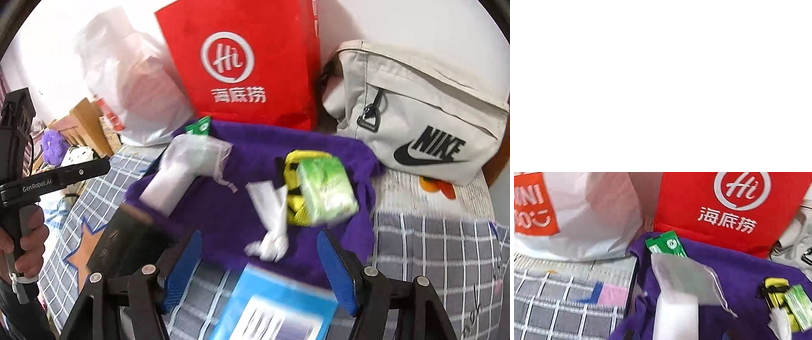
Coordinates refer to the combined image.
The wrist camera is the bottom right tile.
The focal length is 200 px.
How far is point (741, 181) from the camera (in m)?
0.247
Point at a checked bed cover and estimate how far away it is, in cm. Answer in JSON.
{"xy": [532, 319], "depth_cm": 21.5}
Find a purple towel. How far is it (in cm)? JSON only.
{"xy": [736, 286], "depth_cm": 33.8}
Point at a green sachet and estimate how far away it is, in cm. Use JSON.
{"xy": [666, 246], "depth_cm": 31.5}
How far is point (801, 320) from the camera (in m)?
0.284
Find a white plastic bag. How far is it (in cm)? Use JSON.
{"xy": [561, 172], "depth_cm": 14.7}
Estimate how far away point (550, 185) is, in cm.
15.3
